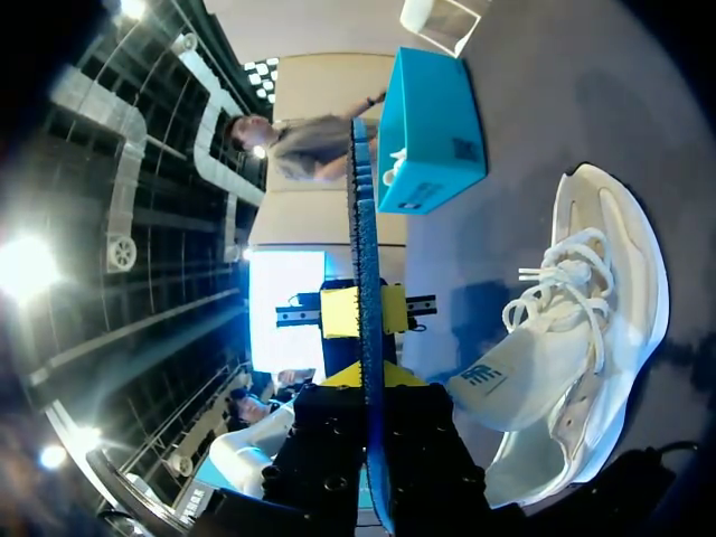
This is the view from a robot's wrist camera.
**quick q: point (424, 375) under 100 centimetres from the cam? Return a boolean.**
true

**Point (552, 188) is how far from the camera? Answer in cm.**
20 centimetres

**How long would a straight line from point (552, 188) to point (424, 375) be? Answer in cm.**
61 centimetres

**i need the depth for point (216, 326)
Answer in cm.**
489 centimetres

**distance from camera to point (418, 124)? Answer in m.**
0.32 metres

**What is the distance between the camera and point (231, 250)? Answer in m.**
5.39 metres

